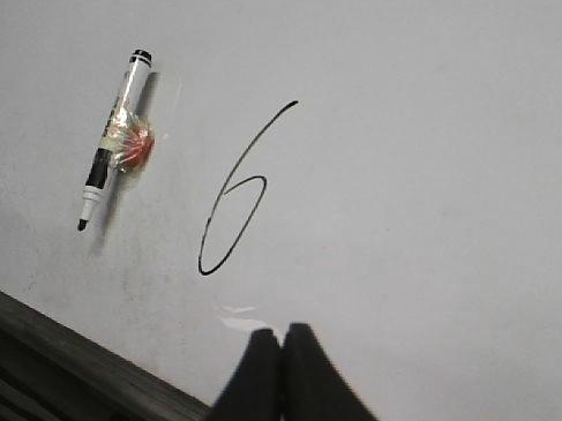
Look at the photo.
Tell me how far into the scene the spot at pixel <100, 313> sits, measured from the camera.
About 15.1 in
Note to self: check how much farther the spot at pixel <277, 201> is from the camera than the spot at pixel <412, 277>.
About 2.4 in
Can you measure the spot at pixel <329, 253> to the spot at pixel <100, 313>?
About 7.0 in
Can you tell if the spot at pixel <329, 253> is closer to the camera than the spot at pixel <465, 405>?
Nope
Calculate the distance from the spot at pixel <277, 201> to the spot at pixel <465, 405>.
About 5.8 in
